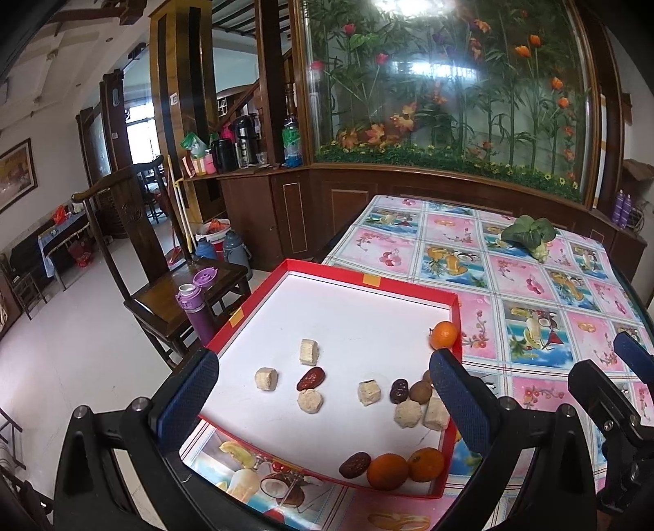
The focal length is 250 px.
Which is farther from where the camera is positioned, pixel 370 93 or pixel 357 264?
pixel 370 93

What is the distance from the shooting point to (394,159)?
124.9 cm

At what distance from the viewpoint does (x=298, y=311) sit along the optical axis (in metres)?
0.330

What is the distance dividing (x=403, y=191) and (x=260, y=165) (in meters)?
0.929

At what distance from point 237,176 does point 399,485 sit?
164.6 cm

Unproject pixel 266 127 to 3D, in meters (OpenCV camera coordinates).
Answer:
(-0.361, -0.931, 1.348)

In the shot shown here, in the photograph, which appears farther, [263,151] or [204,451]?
[263,151]

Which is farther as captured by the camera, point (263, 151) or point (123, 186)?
point (263, 151)

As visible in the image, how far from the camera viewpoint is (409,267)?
42.3 cm

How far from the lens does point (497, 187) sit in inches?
41.06

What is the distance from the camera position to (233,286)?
891mm

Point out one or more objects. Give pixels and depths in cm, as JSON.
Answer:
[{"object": "shallow red box", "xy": [370, 279], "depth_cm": 35.2}, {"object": "dark date", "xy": [354, 465], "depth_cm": 16.1}]

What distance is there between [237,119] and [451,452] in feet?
6.520

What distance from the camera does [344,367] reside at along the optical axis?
10.13 inches

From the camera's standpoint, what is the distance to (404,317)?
317 mm

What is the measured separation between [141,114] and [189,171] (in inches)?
155.10

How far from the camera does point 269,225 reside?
5.166 ft

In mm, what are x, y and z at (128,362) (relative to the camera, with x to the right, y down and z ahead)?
(-1202, 530, 1128)
